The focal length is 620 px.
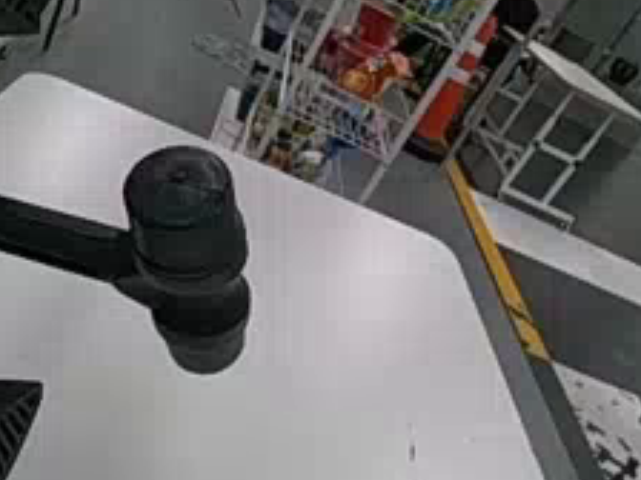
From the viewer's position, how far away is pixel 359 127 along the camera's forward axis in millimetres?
1375

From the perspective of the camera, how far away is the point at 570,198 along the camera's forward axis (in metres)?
4.34

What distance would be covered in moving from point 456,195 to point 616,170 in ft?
10.65

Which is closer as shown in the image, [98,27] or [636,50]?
[98,27]

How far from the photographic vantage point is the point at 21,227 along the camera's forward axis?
0.469 feet

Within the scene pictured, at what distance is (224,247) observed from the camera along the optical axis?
129 millimetres

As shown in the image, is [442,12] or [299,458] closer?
[299,458]

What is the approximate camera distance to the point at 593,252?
11.868 feet

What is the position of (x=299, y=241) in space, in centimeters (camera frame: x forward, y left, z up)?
(69.2, 2.5, -0.1)

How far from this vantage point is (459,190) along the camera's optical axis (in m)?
3.38

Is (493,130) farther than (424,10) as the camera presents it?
Yes

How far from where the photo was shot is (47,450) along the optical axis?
1.188 ft

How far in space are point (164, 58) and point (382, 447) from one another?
8.969ft

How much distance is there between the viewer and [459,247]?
2.81 metres

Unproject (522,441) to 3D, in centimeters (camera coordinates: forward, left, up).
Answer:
(59.8, -18.3, -18.4)

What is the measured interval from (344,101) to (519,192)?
2.48m

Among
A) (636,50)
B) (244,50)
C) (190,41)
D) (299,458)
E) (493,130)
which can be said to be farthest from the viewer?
(636,50)

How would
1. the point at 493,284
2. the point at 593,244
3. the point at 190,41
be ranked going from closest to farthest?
1. the point at 493,284
2. the point at 190,41
3. the point at 593,244

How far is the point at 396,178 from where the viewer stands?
3171mm

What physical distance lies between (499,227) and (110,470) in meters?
3.08

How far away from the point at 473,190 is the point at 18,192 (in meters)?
3.18

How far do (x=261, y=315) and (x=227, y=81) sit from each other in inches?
105.00

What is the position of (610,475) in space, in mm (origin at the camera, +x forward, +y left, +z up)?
(1980, -865, -705)
